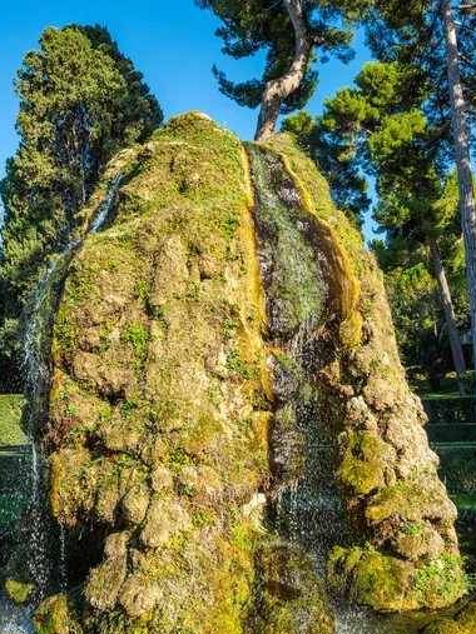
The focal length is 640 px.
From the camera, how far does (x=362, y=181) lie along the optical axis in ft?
101

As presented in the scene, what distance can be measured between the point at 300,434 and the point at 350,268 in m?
2.50

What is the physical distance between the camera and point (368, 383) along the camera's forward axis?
864 cm

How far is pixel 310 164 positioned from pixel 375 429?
4672 mm

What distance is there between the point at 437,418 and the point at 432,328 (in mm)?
12341

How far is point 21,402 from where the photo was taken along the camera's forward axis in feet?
81.0

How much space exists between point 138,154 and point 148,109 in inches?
826

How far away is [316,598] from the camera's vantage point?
6530mm

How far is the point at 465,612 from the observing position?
693cm

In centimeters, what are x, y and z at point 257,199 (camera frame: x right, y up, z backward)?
(28, 168, -911)

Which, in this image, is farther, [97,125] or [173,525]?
[97,125]

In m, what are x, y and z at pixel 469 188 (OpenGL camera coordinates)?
(6.54, 3.65, -18.18)

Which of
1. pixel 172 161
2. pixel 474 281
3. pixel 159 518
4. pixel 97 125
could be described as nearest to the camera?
pixel 159 518

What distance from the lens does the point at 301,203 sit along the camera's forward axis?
9.42 m

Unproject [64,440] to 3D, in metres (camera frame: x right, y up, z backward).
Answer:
(-2.04, -1.46, -7.40)

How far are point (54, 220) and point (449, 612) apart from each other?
24.4 meters

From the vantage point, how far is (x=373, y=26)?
2169cm

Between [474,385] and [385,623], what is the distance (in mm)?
21521

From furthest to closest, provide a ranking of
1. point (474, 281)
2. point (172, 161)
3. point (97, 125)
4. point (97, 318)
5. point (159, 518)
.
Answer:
point (97, 125), point (474, 281), point (172, 161), point (97, 318), point (159, 518)

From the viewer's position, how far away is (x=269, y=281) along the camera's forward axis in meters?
8.07

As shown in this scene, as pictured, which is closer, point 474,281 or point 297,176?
point 297,176

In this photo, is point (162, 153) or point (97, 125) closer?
point (162, 153)

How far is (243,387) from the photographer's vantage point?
7.39 metres
